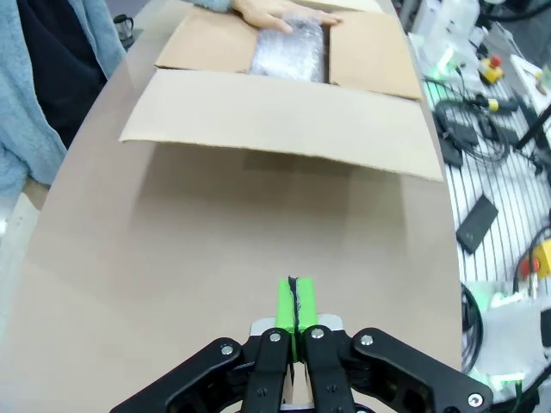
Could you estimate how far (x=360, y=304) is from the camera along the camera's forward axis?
0.343 metres

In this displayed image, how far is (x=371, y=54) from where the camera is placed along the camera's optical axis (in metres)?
0.405

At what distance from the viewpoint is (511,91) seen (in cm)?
82.4

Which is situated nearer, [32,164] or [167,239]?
[167,239]

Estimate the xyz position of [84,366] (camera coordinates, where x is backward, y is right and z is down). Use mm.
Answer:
(-283, -219, 181)

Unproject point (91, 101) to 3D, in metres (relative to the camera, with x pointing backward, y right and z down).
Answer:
(-0.538, -0.374, -0.226)

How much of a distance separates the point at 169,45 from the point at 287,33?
18.8cm

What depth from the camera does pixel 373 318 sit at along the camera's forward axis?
0.336 metres

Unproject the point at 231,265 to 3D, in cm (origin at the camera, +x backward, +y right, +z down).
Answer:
(-35.5, -4.9, 6.3)

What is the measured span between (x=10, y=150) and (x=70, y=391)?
0.416 m

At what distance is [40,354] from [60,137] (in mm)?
405

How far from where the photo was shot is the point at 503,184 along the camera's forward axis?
2.055 ft

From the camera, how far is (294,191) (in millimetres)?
405

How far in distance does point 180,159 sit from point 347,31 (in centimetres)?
33.2

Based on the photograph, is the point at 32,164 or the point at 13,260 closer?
the point at 32,164

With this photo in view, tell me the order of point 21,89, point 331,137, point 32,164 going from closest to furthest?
point 331,137
point 21,89
point 32,164

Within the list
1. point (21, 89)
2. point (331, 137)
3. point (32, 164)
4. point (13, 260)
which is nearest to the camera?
point (331, 137)

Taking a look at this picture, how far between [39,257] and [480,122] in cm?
100.9

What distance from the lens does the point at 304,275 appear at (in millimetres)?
356

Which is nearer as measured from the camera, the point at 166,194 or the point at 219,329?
the point at 219,329

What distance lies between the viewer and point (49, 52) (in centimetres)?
39.4

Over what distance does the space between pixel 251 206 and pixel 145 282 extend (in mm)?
160

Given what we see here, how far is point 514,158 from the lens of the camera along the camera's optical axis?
67.1cm
